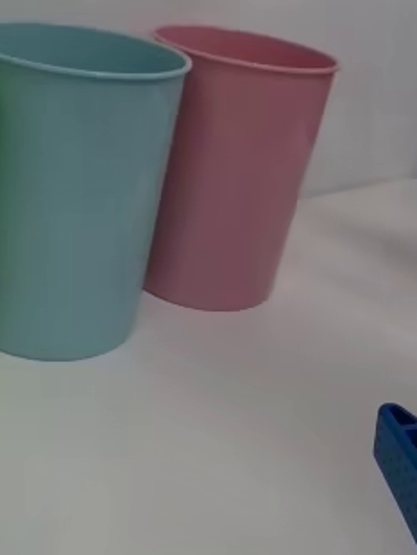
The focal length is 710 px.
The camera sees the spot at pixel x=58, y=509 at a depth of 39.6 centimeters.
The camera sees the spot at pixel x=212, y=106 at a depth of 54.4 centimeters.
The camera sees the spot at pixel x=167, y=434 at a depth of 47.3 centimeters.
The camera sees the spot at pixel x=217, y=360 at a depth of 56.1 centimeters.
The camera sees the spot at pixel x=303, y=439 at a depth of 49.8 centimeters.
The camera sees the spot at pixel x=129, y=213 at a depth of 48.5 centimeters.
